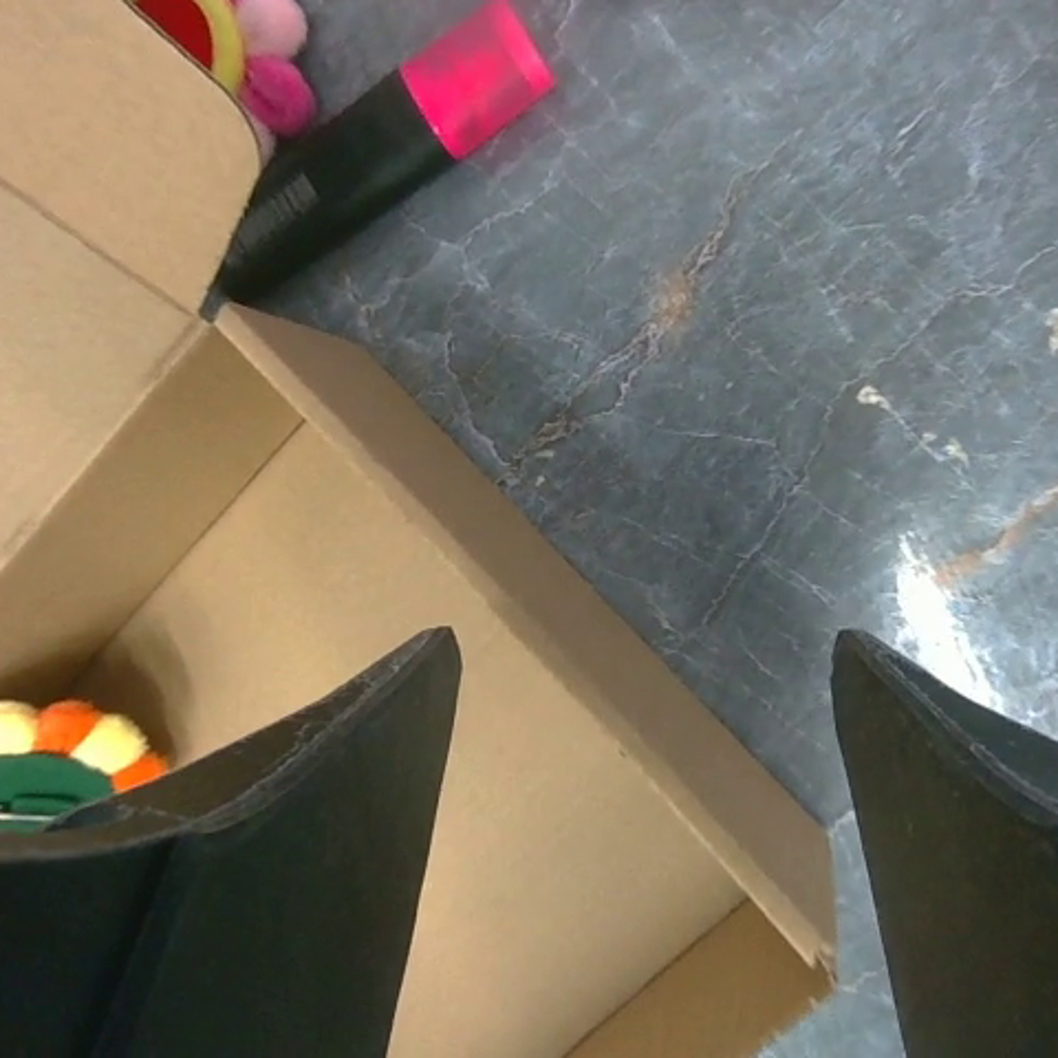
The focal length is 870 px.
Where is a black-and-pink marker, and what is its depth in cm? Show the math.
Position in the image: (479, 76)
Opposite edges: (340, 112), (402, 198)
Size in the image = sqrt((402 - 340)^2 + (198 - 112)^2) = 106 px
True size ≈ 2.5 cm
Depth = focal length * true size / size in the image = 870 * 2.5 / 106 = 20.5 cm
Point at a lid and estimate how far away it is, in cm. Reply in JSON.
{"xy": [82, 109], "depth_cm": 13.9}
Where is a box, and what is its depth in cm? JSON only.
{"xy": [210, 512], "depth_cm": 23.8}
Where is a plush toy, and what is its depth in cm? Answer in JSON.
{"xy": [29, 765], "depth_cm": 21.9}
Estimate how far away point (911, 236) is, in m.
0.21
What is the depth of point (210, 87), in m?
0.13
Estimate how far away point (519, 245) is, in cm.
22.7
